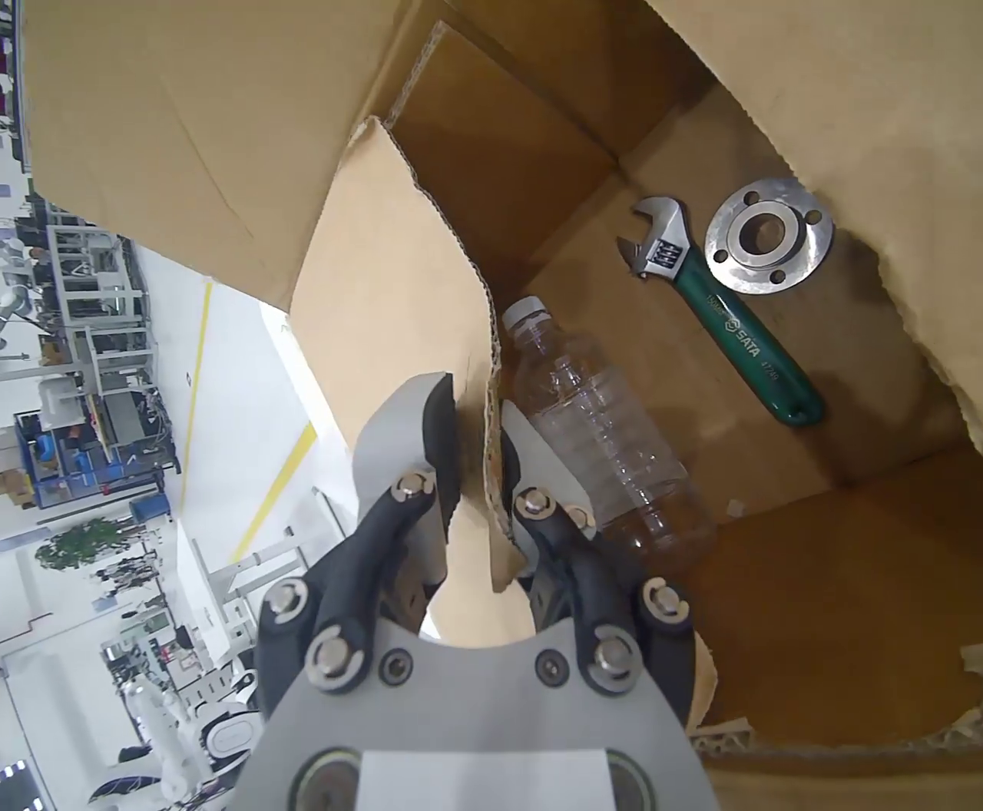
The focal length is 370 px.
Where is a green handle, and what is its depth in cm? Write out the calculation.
Location: (759, 359)
Edge pixels: (681, 268), (814, 423)
Size in the image = √((814 - 681)² + (423 - 268)²) = 204 px
True size ≈ 10.7 cm
Distance from the camera = focal length × true size / size in the image = 370 × 10.7 / 204 = 19.4 cm
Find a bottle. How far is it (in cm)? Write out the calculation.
Location: (650, 514)
Edge pixels: (519, 300), (680, 571)
Size in the image = √((680 - 519)² + (571 - 300)²) = 315 px
True size ≈ 18.5 cm
Distance from the camera = focal length × true size / size in the image = 370 × 18.5 / 315 = 21.7 cm
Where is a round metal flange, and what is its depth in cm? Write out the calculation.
Location: (746, 269)
Edge pixels: (727, 199), (805, 277)
Size in the image = √((805 - 727)² + (277 - 199)²) = 110 px
True size ≈ 5.5 cm
Distance from the camera = focal length × true size / size in the image = 370 × 5.5 / 110 = 18.5 cm
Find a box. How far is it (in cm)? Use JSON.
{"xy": [236, 147], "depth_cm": 13.9}
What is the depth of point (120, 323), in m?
3.45
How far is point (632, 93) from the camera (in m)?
0.17
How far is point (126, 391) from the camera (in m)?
3.75
